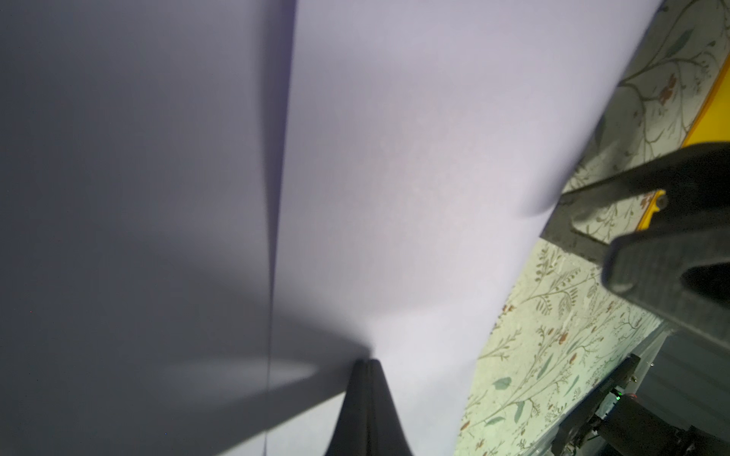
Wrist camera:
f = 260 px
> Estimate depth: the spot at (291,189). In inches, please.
It's 2.4 in away.
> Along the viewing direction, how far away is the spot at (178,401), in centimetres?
Somewhere near 6.6 cm.
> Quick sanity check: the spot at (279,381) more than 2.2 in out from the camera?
yes
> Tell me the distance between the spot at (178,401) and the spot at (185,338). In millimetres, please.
About 19 mm.
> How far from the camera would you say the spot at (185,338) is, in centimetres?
The depth is 6.2 cm.
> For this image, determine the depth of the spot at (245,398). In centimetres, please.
7.6 cm, roughly.
